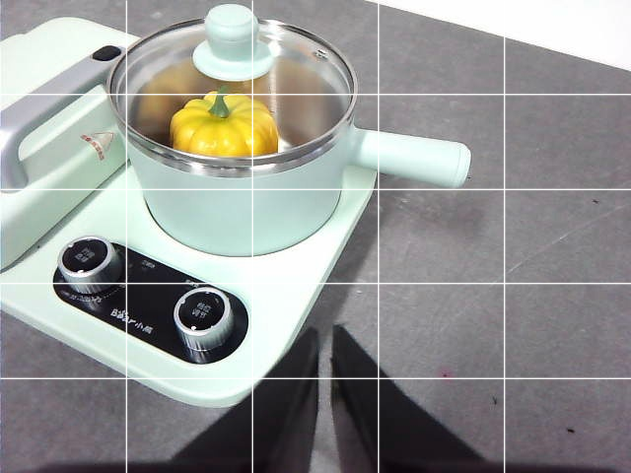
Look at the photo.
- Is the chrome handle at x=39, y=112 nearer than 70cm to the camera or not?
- Yes.
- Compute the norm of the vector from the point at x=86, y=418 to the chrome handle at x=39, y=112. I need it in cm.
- About 20.1cm.
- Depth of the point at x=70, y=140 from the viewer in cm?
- About 31.9cm.
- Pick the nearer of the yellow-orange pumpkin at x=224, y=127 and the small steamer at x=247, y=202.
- The small steamer.
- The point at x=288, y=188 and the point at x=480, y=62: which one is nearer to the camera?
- The point at x=288, y=188.
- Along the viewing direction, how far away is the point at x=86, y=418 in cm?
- About 29.3cm.
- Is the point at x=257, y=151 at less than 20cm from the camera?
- No.
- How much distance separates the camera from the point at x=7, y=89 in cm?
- About 35.5cm.
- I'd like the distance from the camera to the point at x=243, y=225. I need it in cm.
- About 28.8cm.
